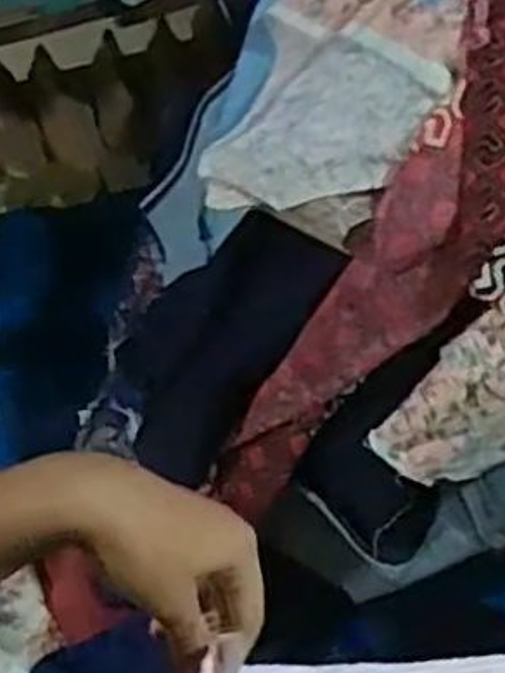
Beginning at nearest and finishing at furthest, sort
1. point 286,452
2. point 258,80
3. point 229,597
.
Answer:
point 229,597 → point 286,452 → point 258,80

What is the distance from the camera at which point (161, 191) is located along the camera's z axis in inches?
44.95

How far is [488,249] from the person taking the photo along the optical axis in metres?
0.767

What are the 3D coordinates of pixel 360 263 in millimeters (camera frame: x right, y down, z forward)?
(84, -57, 797)

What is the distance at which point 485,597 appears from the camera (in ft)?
3.498

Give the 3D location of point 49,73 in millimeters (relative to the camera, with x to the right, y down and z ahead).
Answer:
(-328, -423, 1602)

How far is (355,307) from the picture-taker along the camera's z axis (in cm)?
81.3

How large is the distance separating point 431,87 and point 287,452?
33.4cm

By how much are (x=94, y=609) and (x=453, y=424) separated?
754 mm

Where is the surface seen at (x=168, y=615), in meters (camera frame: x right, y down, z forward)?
(-0.037, 0.123, 0.441)

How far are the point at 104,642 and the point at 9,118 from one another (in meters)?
0.784

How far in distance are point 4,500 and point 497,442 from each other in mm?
519

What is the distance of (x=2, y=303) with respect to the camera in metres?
1.604

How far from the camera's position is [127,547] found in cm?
42.5

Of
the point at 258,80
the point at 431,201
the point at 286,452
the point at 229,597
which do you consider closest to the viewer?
the point at 229,597

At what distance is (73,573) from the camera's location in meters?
1.379

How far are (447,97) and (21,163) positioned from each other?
2.803 ft

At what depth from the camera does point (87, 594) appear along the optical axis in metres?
1.383

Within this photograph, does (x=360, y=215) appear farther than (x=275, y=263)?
No

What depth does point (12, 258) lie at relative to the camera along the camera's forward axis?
1653 mm

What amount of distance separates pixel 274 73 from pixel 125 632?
72.7cm

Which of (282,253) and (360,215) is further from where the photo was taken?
(282,253)
